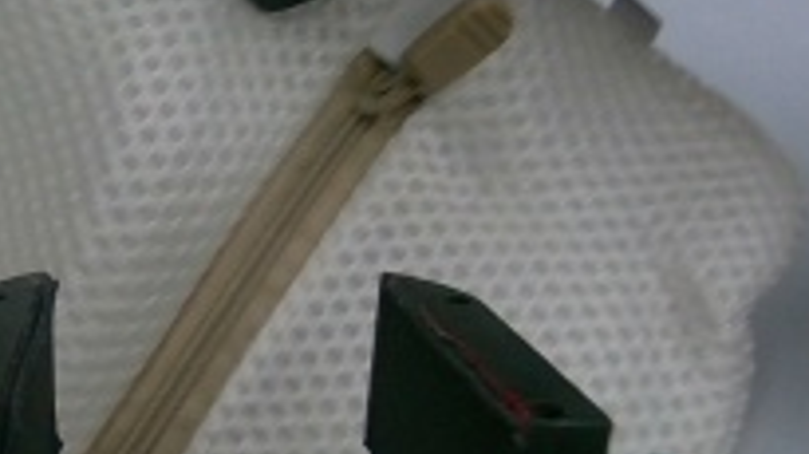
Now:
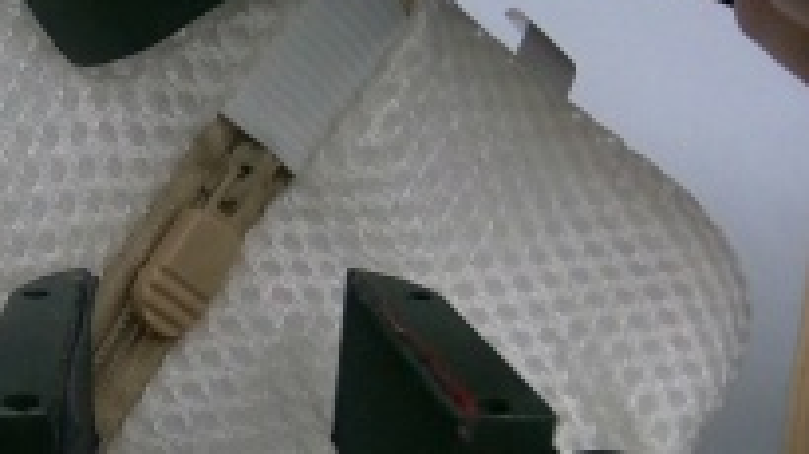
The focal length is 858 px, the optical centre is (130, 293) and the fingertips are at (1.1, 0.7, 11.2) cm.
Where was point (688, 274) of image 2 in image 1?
[751, 179]
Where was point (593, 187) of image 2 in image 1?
[673, 111]
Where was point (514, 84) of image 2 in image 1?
[605, 31]
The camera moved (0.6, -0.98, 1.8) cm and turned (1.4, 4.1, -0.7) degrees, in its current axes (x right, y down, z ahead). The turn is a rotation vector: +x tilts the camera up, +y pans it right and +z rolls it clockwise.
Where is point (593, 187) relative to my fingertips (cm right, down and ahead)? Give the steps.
Same point in image 1: (673, 111)
Lens distortion: small
Corrected for the turn = (673, 111) rotated by (-1.4, -4.1, 0.7) degrees = (590, 146)
Disparity in y = 146 − 187 = -41 px
Pixels from centre = 146 − 293 = -147 px
Depth = (focal length × move down − pixels from centre × move ahead) / disparity = (858 × (-0.98) − (-147) × 1.8) / (-41) = (-840.84 − (-264.6)) / (-41) = -576.24 / (-41) = 14.1 cm
Right of the camera = (x − centre x) × depth / focal length = (593 − 130) × 14.1 / 858 = 7.6 cm
Down from the camera = (y − centre y) × depth / focal length = (187 − 293) × 14.1 / 858 = -1.7 cm
Offset = (right, down, depth) − fingertips = (7.6, -1.7, 14.1) − (1.1, 0.7, 11.2) = (6.5, -2.4, 2.9) cm
If I closed now, would that point be between the fingertips? no
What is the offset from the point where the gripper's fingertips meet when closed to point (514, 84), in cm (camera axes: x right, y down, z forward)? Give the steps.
Same point in image 1: (605, 31)
Lens distortion: too large to triangulate
Depth ≈ 13.4 cm
Right of the camera = (x − centre x) × depth / focal length = (514 − 130) × 13.4 / 858 = 6.0 cm
Down from the camera = (y − centre y) × depth / focal length = (84 − 293) × 13.4 / 858 = -3.3 cm
Offset = (right, down, depth) − fingertips = (6.0, -3.3, 13.4) − (1.1, 0.7, 11.2) = (4.9, -4.0, 2.2) cm
If I closed now, would that point be between the fingertips? no
